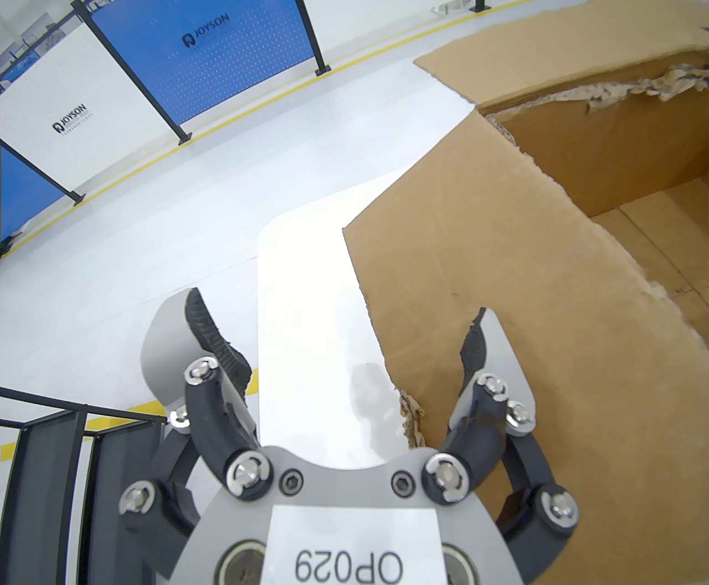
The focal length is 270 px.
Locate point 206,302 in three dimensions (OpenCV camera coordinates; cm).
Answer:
(-68.7, 2.0, 132.4)

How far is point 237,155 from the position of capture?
6.368ft

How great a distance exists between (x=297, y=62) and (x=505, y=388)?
296.4 cm

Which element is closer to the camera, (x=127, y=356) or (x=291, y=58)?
(x=127, y=356)

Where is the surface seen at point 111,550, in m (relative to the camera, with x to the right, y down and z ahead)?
(-0.799, 0.864, 0.795)

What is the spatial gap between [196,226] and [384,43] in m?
2.19

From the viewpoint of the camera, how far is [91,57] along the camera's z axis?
1.78 m

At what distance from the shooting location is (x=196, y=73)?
2.07 metres

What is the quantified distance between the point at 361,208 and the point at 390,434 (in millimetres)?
284

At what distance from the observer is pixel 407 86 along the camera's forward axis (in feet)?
5.65

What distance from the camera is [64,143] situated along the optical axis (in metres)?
2.15

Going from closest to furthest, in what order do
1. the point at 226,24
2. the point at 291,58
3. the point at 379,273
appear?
1. the point at 379,273
2. the point at 226,24
3. the point at 291,58

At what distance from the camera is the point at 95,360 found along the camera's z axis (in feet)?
4.48

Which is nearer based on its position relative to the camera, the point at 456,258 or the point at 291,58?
the point at 456,258

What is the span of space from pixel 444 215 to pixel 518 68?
0.13 metres

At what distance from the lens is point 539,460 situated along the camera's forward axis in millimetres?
72

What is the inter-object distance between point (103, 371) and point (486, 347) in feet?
5.95

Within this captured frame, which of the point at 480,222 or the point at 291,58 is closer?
the point at 480,222

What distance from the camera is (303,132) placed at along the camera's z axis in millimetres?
1827

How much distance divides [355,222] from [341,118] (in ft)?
6.38

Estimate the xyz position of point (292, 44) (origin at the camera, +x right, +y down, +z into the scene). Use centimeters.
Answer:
(-41.5, -208.3, 205.3)

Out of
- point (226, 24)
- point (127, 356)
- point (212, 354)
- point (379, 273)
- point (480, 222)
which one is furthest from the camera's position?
point (226, 24)

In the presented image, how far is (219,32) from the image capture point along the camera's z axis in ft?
6.18
